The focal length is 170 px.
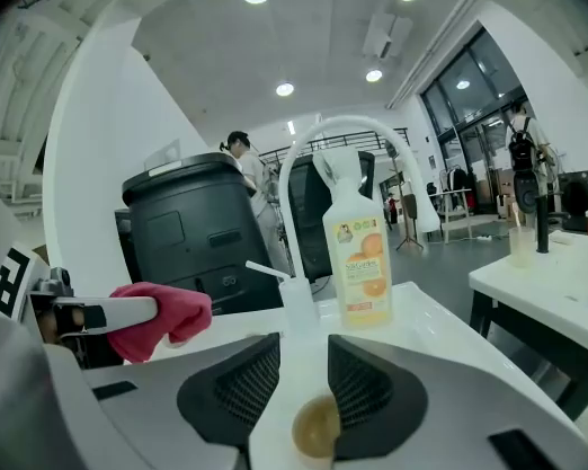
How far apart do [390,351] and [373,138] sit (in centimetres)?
686.2

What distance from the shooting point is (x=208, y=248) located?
60.1cm

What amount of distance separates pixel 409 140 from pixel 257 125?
5485mm

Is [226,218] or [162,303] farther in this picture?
[226,218]

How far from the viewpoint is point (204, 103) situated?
13.815 ft

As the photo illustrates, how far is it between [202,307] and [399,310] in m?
0.33

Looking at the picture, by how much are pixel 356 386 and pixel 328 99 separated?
22.826 ft

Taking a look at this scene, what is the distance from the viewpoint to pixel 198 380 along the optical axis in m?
0.05

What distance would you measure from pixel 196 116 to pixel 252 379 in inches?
265.62

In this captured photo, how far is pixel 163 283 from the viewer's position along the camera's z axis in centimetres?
55.9

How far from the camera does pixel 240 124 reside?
526.4cm

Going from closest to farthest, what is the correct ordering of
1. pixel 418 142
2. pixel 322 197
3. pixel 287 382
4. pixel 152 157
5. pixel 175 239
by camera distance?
pixel 287 382
pixel 175 239
pixel 322 197
pixel 152 157
pixel 418 142

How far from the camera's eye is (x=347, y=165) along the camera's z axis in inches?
26.80

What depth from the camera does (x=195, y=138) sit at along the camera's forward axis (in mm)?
2743

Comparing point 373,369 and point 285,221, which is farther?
point 285,221

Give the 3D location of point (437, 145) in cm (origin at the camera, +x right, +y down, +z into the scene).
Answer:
(452.7, -296.3, 417.3)

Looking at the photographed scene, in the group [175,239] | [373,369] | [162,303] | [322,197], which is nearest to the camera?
[373,369]

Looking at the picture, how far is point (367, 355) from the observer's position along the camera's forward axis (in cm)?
6.7

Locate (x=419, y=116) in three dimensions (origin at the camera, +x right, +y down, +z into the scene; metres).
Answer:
(4.136, -4.086, 4.357)

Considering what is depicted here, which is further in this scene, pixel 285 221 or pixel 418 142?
pixel 418 142

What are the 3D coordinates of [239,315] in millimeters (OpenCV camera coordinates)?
(-142, 203, 398)

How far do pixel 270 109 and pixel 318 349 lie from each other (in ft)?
21.47

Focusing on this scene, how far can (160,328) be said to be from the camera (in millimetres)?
148
